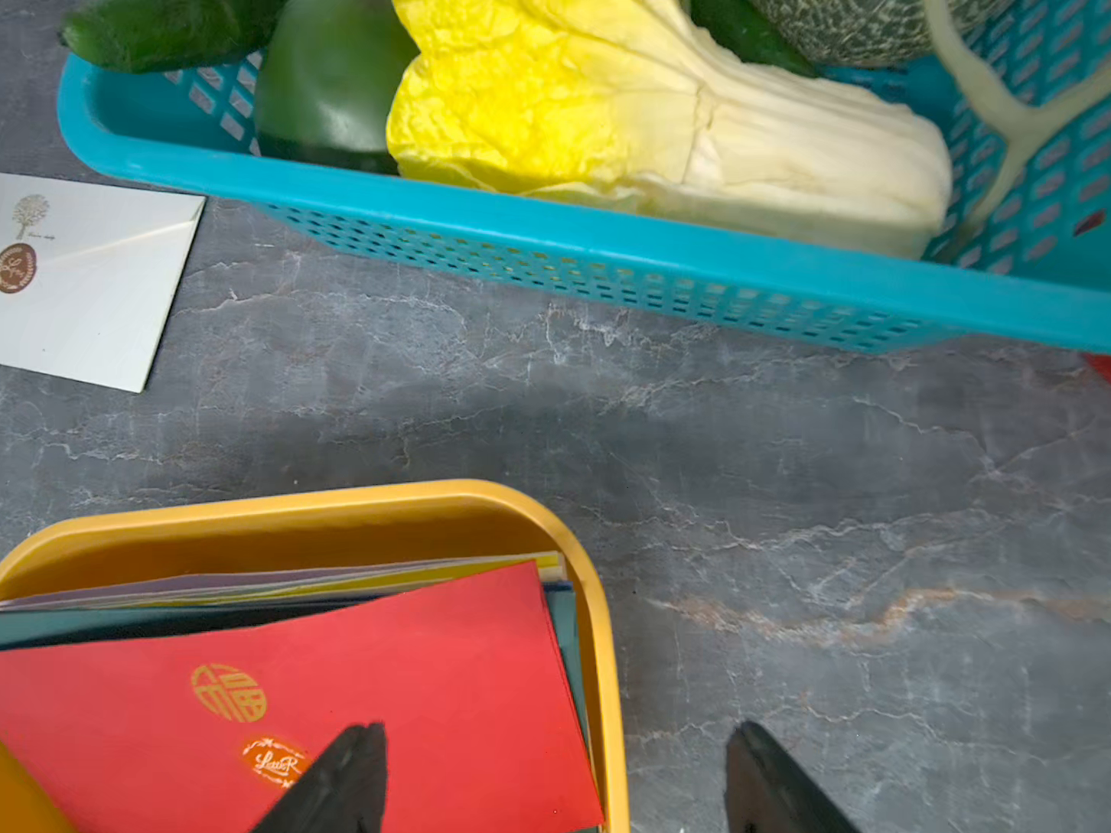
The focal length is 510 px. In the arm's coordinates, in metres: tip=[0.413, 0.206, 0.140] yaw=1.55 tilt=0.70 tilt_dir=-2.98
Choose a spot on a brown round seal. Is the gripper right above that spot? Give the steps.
Brown round seal: pixel (14, 269)
Going straight down, the gripper lands at: (580, 700)
Error right in the picture ≈ -0.344 m
Error up in the picture ≈ 0.194 m
Picture right, in the arm's axes = (cos(yaw), sin(yaw)) = (cos(1.55), sin(1.55)) = (0.021, 1.000)
Picture up, in the arm's axes = (-sin(yaw), cos(yaw)) = (-1.000, 0.021)
Move = error right · picture right + error up · picture up = -0.344 · (0.021, 1.000) + 0.194 · (-1.000, 0.021) = (-0.201, -0.340) m
Goal = tip + move = (0.413, 0.206) + (-0.201, -0.340) = (0.212, -0.134) m
Length of the move = √((-0.201)² + (-0.340)²) = 0.395 m
Lined up (within 0.02 m)? 0.395 ≥ 0.02, so no
